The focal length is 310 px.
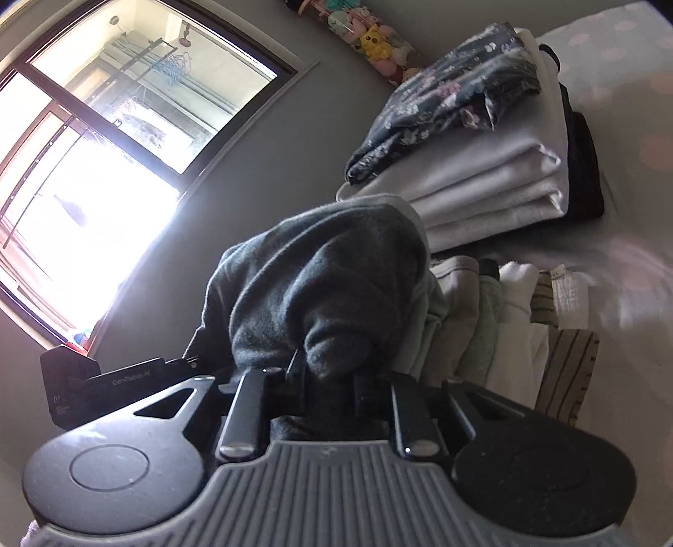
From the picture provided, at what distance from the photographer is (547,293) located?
0.217 metres

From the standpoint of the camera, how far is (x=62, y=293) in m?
1.242

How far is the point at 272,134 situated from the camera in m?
1.247

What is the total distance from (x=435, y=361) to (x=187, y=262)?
1091mm

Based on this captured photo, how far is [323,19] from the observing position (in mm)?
1306

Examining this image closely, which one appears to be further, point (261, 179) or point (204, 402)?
point (261, 179)

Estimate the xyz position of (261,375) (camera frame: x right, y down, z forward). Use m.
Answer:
(-0.021, 0.028, 0.091)

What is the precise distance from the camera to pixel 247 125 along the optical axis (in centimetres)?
119.3

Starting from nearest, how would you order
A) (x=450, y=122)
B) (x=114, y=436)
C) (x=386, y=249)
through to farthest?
(x=114, y=436), (x=386, y=249), (x=450, y=122)

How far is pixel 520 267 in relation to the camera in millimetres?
200

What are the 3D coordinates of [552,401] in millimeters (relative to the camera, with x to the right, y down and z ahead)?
(153, 82, 167)

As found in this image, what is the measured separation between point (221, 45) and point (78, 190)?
1.191m

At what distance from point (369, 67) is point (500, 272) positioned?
1.793 m

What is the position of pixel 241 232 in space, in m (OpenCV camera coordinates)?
(-0.349, -0.194, 1.176)

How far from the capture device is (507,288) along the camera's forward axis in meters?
0.195

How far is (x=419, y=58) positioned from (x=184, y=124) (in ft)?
4.316

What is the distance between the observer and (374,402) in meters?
0.086

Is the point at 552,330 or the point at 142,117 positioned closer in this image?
the point at 552,330

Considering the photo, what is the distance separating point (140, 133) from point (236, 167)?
0.505 metres

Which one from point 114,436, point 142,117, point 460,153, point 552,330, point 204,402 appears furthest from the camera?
point 142,117

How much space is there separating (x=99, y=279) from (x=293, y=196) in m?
1.063

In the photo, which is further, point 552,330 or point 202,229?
point 202,229

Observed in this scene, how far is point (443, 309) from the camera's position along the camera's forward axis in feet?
0.569
